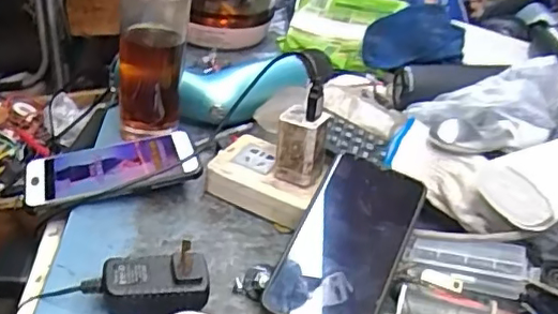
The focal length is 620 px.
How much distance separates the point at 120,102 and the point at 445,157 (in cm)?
32.4

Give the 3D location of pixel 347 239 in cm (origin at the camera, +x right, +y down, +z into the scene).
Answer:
(5.0, 6.2, 47.8)

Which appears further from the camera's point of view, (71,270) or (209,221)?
(209,221)

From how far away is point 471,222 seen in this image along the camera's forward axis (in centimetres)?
54.9

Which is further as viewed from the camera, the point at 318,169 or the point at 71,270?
the point at 318,169

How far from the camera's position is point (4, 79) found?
192.9 centimetres

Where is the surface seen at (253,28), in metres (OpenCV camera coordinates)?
(-0.036, -0.173, 0.844)

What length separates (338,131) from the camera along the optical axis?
0.57 m

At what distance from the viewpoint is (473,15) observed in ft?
3.15

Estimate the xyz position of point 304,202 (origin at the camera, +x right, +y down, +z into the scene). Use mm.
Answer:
(20, 38, 526)

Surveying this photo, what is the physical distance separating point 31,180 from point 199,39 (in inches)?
14.55

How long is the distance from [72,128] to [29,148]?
2.58 inches

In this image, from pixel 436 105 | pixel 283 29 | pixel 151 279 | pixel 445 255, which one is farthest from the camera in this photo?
pixel 283 29

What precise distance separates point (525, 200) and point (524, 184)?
0.01m

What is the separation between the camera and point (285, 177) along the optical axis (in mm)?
536

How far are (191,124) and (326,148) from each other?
7.15 inches

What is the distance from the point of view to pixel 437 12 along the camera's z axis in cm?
73.3

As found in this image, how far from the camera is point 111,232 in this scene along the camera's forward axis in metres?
0.50

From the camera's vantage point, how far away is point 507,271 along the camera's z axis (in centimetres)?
48.4

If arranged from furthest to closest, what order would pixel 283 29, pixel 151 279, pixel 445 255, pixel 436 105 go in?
pixel 283 29 → pixel 436 105 → pixel 445 255 → pixel 151 279

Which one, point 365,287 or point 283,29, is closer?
point 365,287

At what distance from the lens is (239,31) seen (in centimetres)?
84.2

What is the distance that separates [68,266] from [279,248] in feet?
0.56
